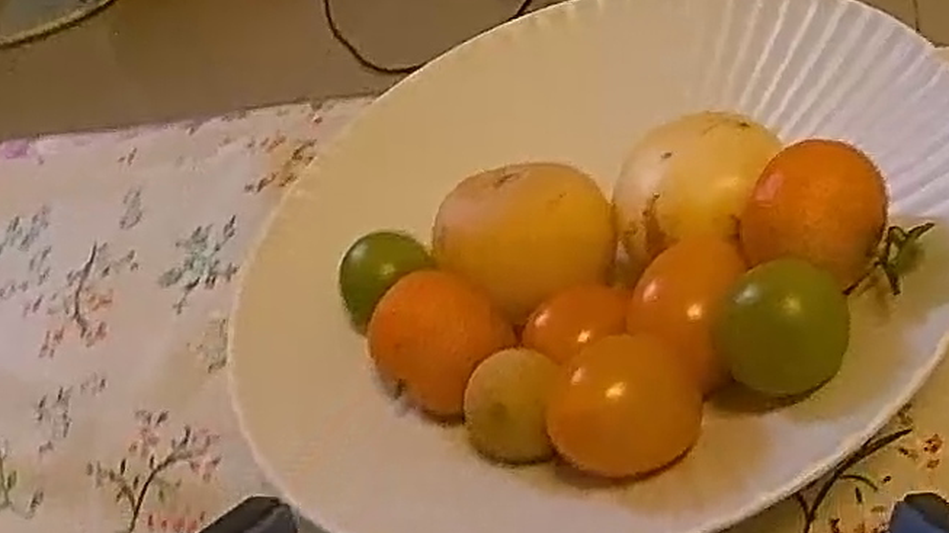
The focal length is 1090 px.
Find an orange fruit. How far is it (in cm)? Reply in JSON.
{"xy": [436, 326], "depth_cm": 26.0}
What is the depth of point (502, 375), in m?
0.24
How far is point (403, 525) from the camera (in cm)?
23.2
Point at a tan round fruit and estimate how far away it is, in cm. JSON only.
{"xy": [525, 234], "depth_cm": 27.9}
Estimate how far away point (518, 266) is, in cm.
27.7
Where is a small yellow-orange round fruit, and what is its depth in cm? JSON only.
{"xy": [621, 417], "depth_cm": 22.3}
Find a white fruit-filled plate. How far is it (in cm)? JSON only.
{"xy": [573, 83], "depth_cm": 34.5}
